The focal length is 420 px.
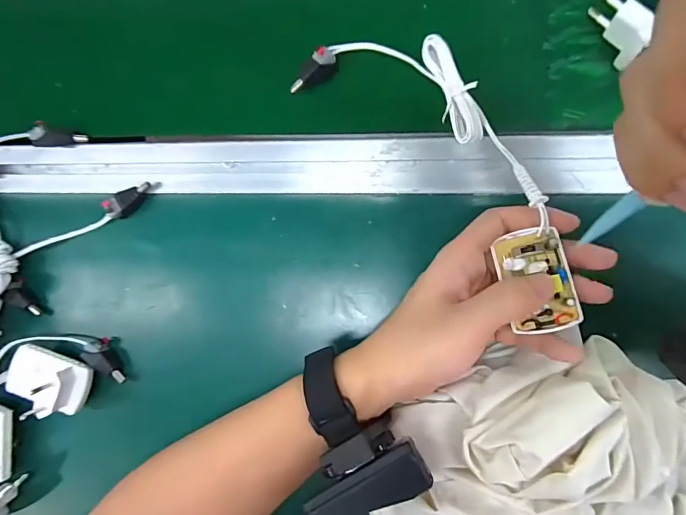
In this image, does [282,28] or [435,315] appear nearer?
[435,315]

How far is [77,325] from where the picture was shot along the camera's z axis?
0.343 metres

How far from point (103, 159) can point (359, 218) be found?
0.223 metres

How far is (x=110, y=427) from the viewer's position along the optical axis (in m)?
0.341

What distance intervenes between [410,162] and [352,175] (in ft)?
0.143

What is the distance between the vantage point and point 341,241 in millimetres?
313

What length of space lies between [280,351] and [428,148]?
0.612 feet

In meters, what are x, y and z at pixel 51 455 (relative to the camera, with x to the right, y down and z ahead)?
(-0.238, 0.161, 0.345)

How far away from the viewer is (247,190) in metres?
0.324

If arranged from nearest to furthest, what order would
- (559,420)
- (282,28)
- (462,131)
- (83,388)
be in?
1. (559,420)
2. (462,131)
3. (83,388)
4. (282,28)

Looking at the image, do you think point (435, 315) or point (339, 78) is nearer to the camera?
point (435, 315)

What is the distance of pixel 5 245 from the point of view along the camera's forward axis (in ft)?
1.109

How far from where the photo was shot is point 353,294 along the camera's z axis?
1.024ft

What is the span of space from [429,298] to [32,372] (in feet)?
0.981

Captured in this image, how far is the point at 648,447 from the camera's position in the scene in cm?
24.4

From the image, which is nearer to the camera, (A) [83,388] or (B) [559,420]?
(B) [559,420]

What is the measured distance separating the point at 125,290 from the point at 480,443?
283 millimetres

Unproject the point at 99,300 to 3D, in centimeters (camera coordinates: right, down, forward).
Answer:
(-19.6, 3.5, 34.1)

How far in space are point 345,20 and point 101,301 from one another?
53.3 centimetres

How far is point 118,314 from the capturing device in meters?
0.339

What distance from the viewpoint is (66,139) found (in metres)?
0.353

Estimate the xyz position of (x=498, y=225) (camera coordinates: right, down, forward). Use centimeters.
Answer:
(9.5, -2.0, 25.6)

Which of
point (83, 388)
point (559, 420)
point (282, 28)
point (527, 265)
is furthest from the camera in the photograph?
point (282, 28)
